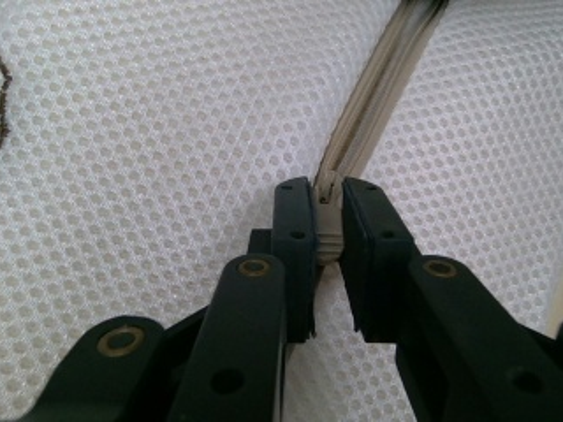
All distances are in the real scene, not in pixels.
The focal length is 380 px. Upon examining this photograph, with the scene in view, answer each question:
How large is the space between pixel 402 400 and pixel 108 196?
104 mm

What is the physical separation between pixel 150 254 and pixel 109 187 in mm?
22

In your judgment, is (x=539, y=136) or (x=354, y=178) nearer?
(x=354, y=178)

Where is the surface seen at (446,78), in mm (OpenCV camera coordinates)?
(57, -46, 128)

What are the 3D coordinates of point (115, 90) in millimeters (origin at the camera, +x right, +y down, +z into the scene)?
(-49, -36, 115)

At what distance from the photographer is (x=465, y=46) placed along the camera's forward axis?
13.2cm

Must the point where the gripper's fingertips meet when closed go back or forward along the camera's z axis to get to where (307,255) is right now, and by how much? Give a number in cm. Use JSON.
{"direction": "back", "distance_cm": 3.7}

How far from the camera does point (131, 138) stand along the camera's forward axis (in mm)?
113

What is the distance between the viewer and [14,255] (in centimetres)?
10.4

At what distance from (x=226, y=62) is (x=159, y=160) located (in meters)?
0.037

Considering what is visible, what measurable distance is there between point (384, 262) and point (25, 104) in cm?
10.7

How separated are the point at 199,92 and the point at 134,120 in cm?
2.1

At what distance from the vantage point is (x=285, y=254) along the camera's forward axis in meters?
0.074

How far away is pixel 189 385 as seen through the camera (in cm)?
4.8

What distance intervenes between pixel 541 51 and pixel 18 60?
174 mm

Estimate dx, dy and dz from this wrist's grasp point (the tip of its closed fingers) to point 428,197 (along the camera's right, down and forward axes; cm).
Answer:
(3.2, -0.6, 1.0)

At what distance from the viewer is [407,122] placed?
12.4 centimetres

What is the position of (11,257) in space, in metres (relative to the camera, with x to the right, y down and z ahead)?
(-0.071, 0.012, 0.104)

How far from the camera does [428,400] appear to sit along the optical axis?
0.063m

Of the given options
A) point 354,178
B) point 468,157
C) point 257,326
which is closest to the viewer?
point 257,326

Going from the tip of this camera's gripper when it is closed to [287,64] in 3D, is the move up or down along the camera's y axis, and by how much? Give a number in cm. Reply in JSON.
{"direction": "up", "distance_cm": 4.9}

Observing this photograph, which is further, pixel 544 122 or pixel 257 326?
pixel 544 122

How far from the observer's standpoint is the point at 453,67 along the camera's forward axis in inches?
5.09

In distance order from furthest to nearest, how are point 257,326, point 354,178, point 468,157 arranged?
point 468,157, point 354,178, point 257,326

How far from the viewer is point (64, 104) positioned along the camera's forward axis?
0.112 meters

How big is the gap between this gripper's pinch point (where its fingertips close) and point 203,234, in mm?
38

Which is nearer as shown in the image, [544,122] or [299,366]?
[299,366]
